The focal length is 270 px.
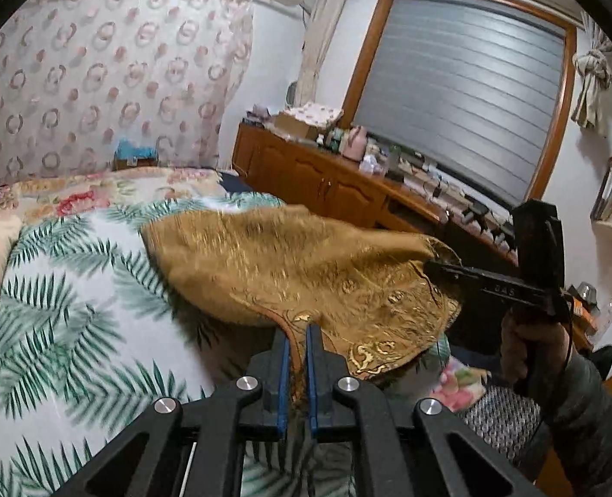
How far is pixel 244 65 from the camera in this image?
5.893 ft

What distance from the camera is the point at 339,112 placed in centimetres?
184.3

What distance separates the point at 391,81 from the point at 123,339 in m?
2.082

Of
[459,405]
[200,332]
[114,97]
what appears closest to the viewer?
[200,332]

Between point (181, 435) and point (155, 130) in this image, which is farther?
point (155, 130)

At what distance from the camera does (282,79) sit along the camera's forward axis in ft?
6.859

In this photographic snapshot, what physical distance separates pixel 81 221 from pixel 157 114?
1.786 m

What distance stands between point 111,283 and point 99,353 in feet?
0.307

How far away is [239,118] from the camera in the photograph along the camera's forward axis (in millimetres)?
2082

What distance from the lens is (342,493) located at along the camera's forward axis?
14.3cm

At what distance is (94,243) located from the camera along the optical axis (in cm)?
27.4

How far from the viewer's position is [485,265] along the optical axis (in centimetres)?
67.2

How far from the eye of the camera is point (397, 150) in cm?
156.1

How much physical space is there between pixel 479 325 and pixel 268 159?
5.653 ft

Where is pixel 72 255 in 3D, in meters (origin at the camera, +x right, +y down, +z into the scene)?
(-0.293, 0.002, 0.241)

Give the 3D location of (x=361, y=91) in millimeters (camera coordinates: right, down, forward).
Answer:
(434, -1220, 1783)

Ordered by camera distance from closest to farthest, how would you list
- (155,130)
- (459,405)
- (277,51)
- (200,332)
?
(200,332) < (459,405) < (155,130) < (277,51)

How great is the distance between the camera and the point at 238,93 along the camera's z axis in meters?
1.938

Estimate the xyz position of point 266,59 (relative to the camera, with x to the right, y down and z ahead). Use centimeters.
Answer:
(-33.0, -164.9, 188.0)

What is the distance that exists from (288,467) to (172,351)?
14.0cm

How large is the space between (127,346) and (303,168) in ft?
5.301

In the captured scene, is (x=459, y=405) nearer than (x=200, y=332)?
No
